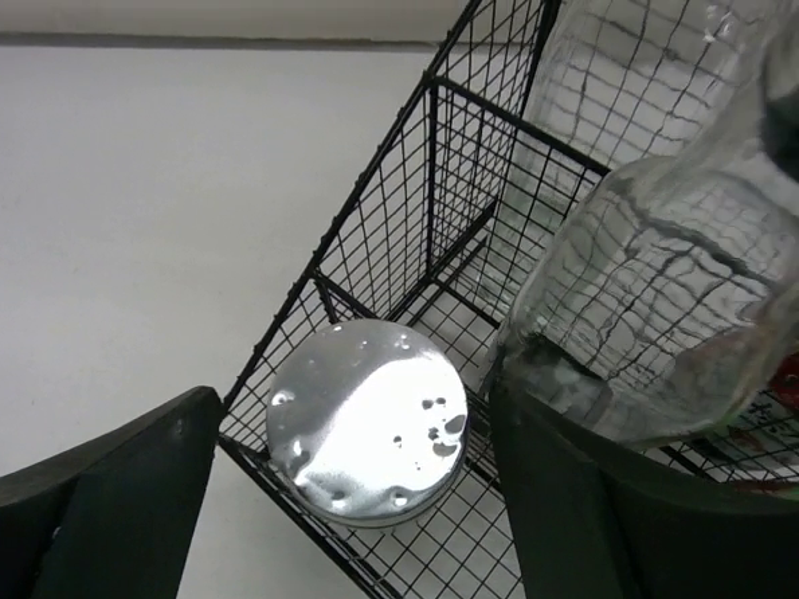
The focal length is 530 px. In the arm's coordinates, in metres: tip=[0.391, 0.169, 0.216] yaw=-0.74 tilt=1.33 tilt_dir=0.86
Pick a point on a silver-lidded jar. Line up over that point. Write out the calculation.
Silver-lidded jar: pixel (367, 406)
Where the gripper would land: (353, 394)
Error right in the image: about 0.004 m
Error up in the image: about -0.004 m
Image right, in the arm's axes = (cos(yaw), sin(yaw)) = (cos(-0.74), sin(-0.74)) = (0.738, -0.674)
Image up, in the arm's axes = (-sin(yaw), cos(yaw)) = (0.674, 0.738)
Move = error right * image right + error up * image up = 0.004 * (0.738, -0.674) + (-0.004) * (0.674, 0.738) = (0.000, -0.006) m
Target = tip + move = (0.391, 0.169) + (0.000, -0.006) = (0.391, 0.163) m
Distance to move = sqrt(0.000^2 + (-0.006)^2) = 0.006 m
Lined up before the move (within 0.02 m)? 0.006 < 0.02, so yes
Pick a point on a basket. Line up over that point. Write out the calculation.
Basket: pixel (437, 564)
Where the gripper would land: (353, 394)
Error right in the image: about 0.022 m
Error up in the image: about -0.038 m
Image right, in the arm's axes = (cos(yaw), sin(yaw)) = (cos(-0.74), sin(-0.74)) = (0.738, -0.674)
Image up, in the arm's axes = (-sin(yaw), cos(yaw)) = (0.674, 0.738)
Move = error right * image right + error up * image up = 0.022 * (0.738, -0.674) + (-0.038) * (0.674, 0.738) = (-0.009, -0.043) m
Target = tip + move = (0.391, 0.169) + (-0.009, -0.043) = (0.382, 0.126) m
Distance to move = sqrt((-0.009)^2 + (-0.043)^2) = 0.044 m
Lined up before the move (within 0.02 m)? 0.044 >= 0.02, so no
